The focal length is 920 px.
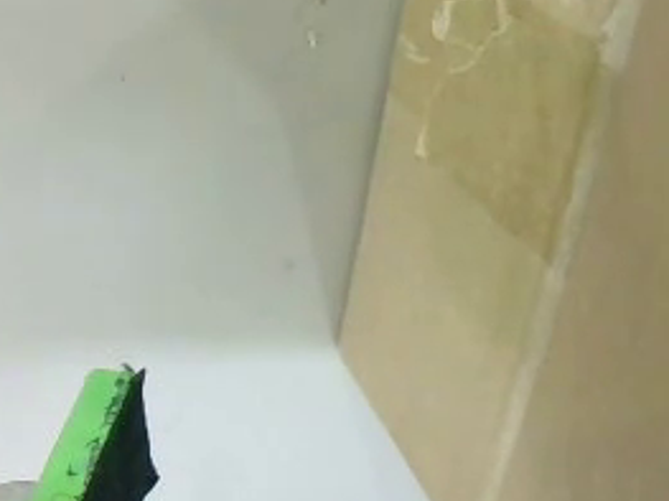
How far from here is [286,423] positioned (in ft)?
1.109

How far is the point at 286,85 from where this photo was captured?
0.885 feet

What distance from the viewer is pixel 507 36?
205mm

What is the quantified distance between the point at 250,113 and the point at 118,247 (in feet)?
0.189

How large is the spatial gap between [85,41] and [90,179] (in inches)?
1.64

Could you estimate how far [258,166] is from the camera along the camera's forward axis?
11.03 inches

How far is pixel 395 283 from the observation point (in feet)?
0.911

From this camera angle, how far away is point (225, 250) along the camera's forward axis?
0.291 m

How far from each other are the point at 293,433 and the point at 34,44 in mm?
176

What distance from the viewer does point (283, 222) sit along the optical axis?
294 mm

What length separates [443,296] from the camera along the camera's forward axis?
245 millimetres

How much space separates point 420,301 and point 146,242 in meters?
0.086

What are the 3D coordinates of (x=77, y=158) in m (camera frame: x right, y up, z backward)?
(-0.074, 0.026, -0.257)

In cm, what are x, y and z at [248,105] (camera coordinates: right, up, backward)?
(-2.5, 4.3, -26.9)

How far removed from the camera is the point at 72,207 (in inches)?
10.39

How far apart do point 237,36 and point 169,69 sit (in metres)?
0.022

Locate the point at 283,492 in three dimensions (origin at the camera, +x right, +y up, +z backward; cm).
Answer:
(-2.0, -9.6, -35.6)

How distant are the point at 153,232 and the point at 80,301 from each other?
1.27 inches
